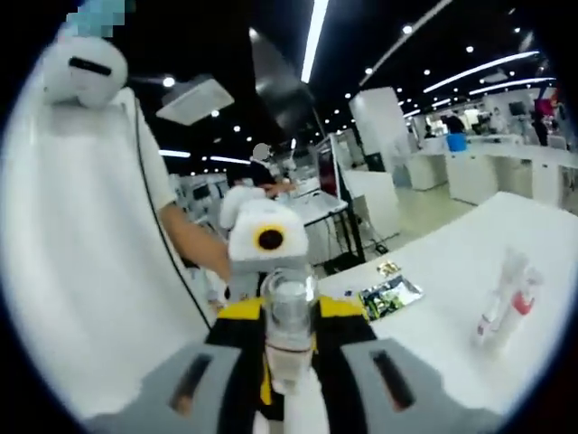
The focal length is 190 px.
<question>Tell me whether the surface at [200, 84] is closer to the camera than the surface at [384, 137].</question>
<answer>Yes</answer>
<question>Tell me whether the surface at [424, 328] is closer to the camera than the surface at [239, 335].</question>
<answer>No</answer>
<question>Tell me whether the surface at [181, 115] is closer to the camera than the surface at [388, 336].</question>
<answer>No</answer>
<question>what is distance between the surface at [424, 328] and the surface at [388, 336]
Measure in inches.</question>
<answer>Around 3.1 inches</answer>
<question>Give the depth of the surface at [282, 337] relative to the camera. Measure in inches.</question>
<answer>Around 3.8 inches</answer>
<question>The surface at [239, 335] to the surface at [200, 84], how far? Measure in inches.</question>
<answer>Around 102.8 inches</answer>
